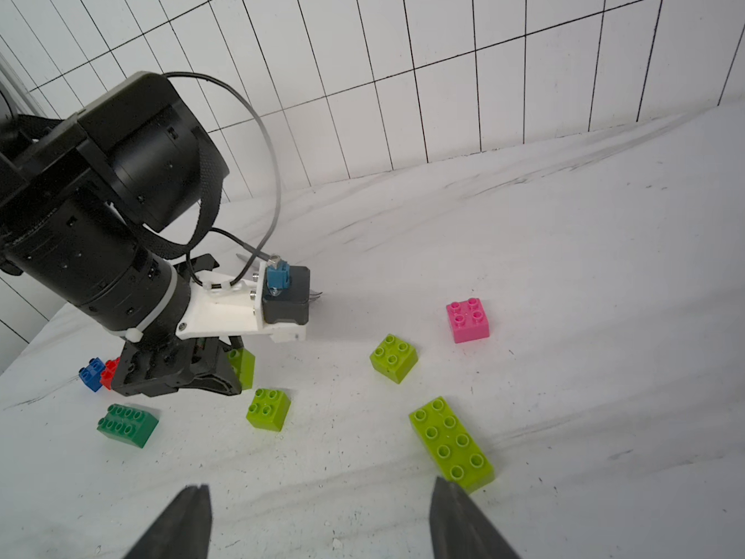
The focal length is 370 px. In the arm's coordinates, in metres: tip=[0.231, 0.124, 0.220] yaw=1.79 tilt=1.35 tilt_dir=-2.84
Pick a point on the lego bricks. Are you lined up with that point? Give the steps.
Lego bricks: pixel (451, 444)
Going straight down, the gripper lands: below the picture
Gap right in the picture ≈ 0.039 m
Gap up in the picture ≈ 0.107 m
Picture right, in the arm's axes = (cos(yaw), sin(yaw)) = (cos(1.79), sin(1.79)) = (-0.217, 0.976)
Picture up, in the arm's axes = (-sin(yaw), cos(yaw)) = (-0.976, -0.217)
Move = gap right × picture right + gap up × picture up = 0.039 × (-0.217, 0.976) + 0.107 × (-0.976, -0.217) = (-0.113, 0.015) m
New position = tip + move = (0.231, 0.124) + (-0.113, 0.015) = (0.118, 0.139) m
Length of the move = √((-0.113)² + 0.015²) = 0.114 m
Lined up (within 0.02 m)? 0.114 ≥ 0.02, so no
